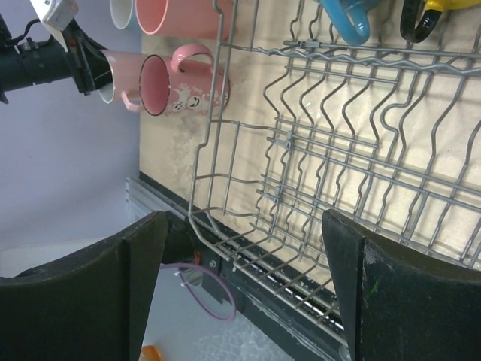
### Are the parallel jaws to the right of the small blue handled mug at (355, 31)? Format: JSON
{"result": false}

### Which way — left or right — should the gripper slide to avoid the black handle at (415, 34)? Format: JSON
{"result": "left"}

